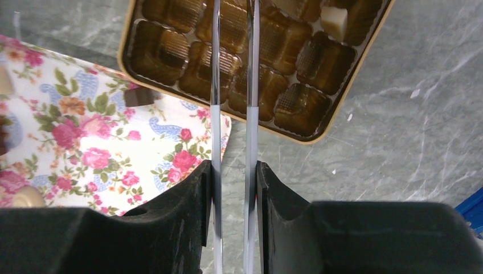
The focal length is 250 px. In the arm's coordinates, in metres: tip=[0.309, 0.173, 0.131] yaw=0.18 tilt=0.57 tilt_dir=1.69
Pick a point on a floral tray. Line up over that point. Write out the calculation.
Floral tray: pixel (101, 152)
Going straight down, the gripper lands at: (237, 119)
Gap right in the image ≈ -0.146 m
Gap up in the image ≈ -0.032 m
Image right, in the arm's axes = (cos(yaw), sin(yaw)) = (cos(0.18), sin(0.18)) = (0.984, 0.179)
Image up, in the arm's axes = (-sin(yaw), cos(yaw)) = (-0.179, 0.984)
Move = gap right · image right + gap up · image up = -0.146 · (0.984, 0.179) + (-0.032) · (-0.179, 0.984) = (-0.138, -0.058) m
Target = tip + move = (0.309, 0.173) + (-0.138, -0.058) = (0.171, 0.115) m
Length of the move = √((-0.138)² + (-0.058)²) = 0.150 m
Lined up before the move (within 0.02 m)? 0.150 ≥ 0.02, so no
